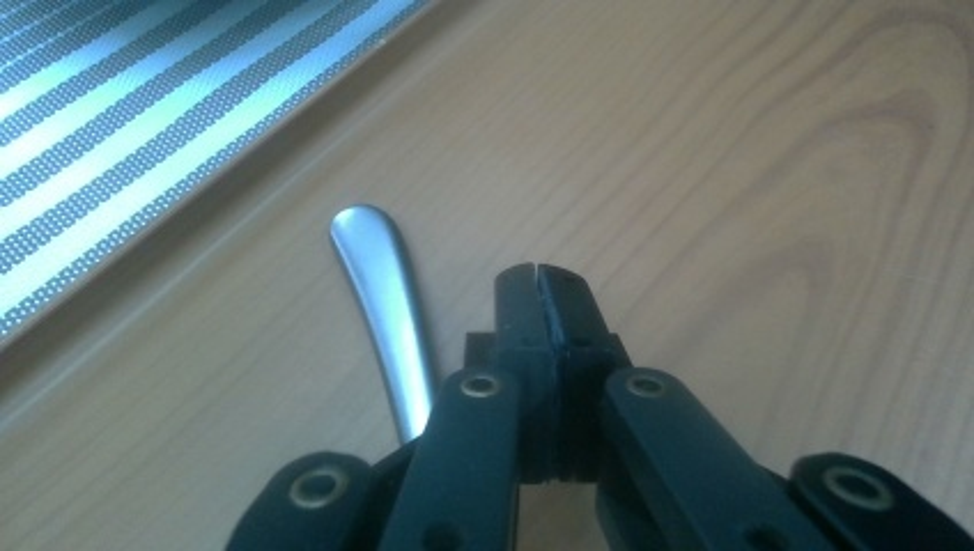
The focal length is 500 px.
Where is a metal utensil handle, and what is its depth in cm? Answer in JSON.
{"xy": [384, 311], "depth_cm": 12.9}
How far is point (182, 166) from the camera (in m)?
0.16
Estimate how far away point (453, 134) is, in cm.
15.8
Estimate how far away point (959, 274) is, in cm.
13.7
